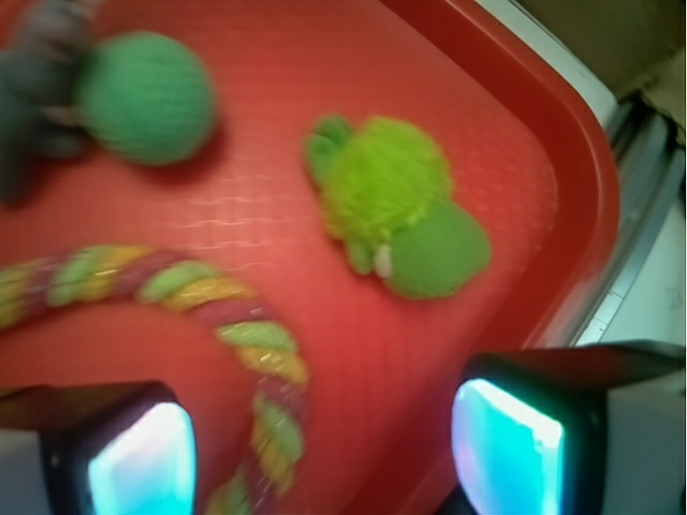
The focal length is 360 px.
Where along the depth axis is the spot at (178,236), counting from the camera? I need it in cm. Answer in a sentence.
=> From where the picture was taken, the spot at (178,236) is about 12.9 centimetres away.
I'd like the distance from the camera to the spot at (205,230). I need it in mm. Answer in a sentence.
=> Looking through the camera, the spot at (205,230) is about 130 millimetres away.
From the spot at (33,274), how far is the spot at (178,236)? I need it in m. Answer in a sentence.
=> The distance from the spot at (33,274) to the spot at (178,236) is 0.049 metres.
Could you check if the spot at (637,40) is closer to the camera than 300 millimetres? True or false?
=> True.
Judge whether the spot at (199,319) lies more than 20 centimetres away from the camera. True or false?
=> False.
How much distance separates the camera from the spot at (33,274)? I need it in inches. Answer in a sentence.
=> The depth of the spot at (33,274) is 4.4 inches.
